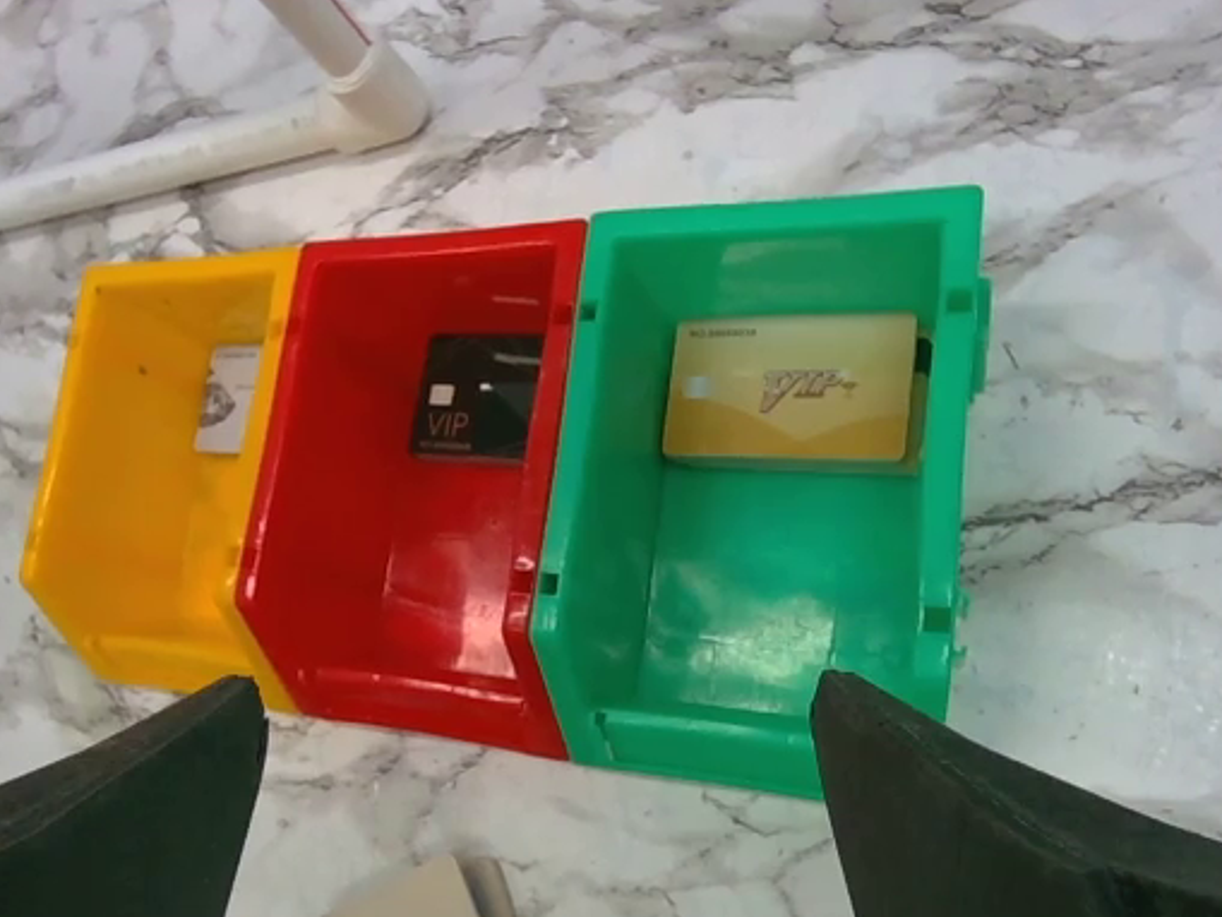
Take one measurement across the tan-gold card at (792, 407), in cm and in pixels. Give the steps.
Real span: about 5.4 cm
Endpoints: (792, 315), (792, 464)
Span in the image = 464 - 315 = 149 px
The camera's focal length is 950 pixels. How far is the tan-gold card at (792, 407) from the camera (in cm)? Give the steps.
Distance from the camera = focal length * real span / span in the image = 950 * 5.4 / 149 = 34.4 cm
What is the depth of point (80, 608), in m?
0.409
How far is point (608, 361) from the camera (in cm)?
30.4
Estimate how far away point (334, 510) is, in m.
0.373
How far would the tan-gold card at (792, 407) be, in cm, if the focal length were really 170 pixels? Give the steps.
Distance from the camera = focal length * real span / span in the image = 170 * 5.4 / 149 = 6.2 cm
